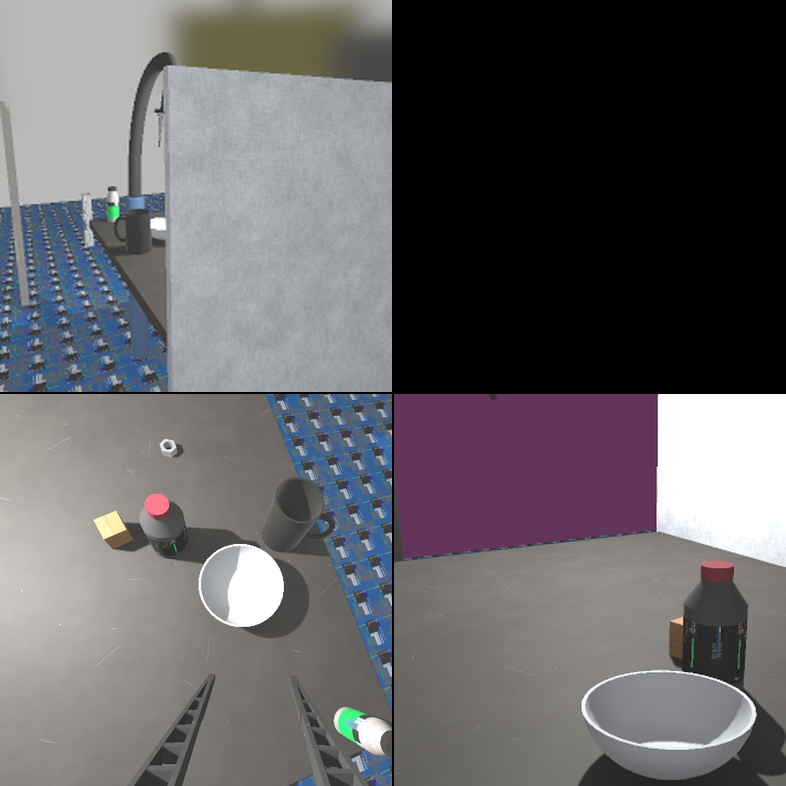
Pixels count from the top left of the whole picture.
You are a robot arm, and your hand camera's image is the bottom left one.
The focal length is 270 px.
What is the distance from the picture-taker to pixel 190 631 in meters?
0.446

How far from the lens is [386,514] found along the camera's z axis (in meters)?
1.335

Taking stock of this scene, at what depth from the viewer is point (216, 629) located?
1.460 ft

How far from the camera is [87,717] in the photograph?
42.9cm

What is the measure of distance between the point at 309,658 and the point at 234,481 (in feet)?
1.133

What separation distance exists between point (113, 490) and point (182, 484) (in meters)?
0.116

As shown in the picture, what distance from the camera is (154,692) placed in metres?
0.430

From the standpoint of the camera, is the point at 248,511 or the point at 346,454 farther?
the point at 346,454

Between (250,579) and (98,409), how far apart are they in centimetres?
41.8

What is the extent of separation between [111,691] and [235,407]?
56.0 cm

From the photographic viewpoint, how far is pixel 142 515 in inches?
15.47

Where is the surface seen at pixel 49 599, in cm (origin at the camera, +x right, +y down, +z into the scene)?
(-21.1, 1.4, 47.0)

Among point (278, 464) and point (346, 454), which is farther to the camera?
point (346, 454)

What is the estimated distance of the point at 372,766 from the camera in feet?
3.522

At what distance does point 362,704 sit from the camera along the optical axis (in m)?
0.402

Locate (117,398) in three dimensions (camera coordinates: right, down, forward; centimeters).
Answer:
(-13.9, -35.7, 55.1)
